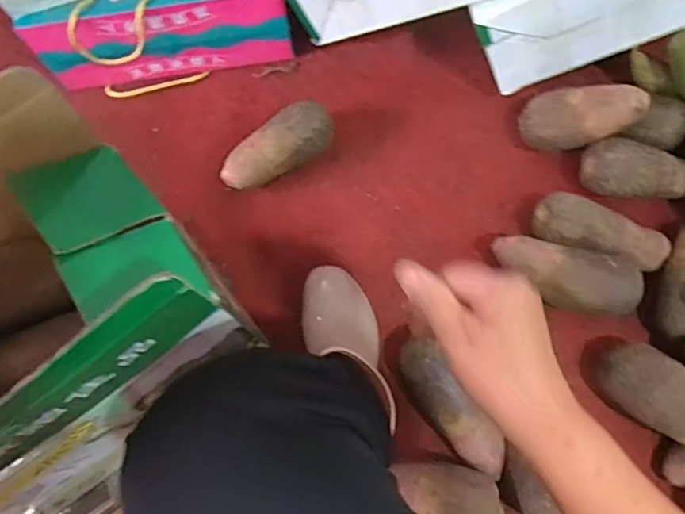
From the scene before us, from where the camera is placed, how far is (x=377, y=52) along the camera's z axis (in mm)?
771

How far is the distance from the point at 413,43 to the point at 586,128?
27.2 cm

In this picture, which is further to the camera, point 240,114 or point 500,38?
point 240,114

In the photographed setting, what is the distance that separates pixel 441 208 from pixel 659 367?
323mm

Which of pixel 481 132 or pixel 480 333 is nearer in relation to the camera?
pixel 480 333

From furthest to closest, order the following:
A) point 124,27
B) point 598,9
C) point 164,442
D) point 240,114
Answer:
point 240,114
point 124,27
point 598,9
point 164,442

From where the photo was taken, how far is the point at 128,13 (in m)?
0.689

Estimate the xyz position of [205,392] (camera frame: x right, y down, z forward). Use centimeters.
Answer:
(-7.0, 6.9, 27.3)

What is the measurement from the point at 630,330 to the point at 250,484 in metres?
0.586

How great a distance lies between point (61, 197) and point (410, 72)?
56.4 centimetres

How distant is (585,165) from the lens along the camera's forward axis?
0.690m

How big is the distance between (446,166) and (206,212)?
0.338m

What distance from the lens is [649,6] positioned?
63.2cm

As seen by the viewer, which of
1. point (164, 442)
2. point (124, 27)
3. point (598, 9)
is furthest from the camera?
point (124, 27)

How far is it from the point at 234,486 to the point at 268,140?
20.03 inches

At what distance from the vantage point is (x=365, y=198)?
0.739m

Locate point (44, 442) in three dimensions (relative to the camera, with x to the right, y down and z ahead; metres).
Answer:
(-0.173, 0.107, 0.311)

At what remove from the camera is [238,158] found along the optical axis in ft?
2.281

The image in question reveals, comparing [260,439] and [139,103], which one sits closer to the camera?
[260,439]

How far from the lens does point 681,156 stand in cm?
71.6

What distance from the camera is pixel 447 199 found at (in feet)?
2.451

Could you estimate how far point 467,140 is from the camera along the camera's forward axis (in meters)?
0.770

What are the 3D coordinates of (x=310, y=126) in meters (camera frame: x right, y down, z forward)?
(-0.042, -0.170, 0.700)
